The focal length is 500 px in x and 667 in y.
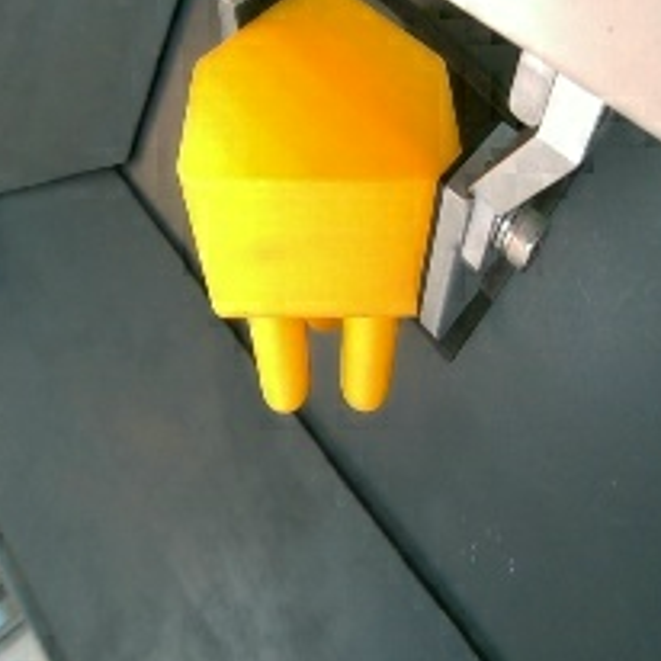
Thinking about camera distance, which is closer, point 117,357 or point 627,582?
point 627,582

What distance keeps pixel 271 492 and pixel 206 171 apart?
0.931 ft

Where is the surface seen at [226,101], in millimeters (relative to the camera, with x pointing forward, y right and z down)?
(119, -25, -42)

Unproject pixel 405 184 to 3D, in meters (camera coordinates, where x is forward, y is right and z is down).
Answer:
(0.108, 0.016, -0.024)

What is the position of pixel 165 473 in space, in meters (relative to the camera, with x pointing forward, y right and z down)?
(0.373, -0.122, 0.079)

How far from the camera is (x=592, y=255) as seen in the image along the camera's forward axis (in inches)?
10.98

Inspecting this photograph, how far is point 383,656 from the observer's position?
34.4 centimetres

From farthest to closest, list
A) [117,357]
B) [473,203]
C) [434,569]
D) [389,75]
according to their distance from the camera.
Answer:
[117,357]
[434,569]
[389,75]
[473,203]

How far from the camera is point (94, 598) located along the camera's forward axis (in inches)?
13.79

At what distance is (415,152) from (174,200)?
349 mm

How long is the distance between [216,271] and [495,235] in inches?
2.73

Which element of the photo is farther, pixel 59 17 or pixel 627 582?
pixel 59 17

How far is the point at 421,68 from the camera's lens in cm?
12.3

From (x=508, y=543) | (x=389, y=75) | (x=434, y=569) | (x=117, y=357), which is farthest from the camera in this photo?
(x=117, y=357)

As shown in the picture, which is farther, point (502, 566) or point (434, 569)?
point (434, 569)

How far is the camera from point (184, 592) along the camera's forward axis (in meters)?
0.352

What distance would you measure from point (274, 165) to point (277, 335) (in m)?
0.052

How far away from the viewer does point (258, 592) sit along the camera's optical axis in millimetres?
353

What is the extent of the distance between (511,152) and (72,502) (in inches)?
14.67

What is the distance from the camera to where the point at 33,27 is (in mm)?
372

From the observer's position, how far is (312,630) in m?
0.348

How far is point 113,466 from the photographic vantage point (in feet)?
1.225

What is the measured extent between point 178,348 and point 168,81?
164 mm
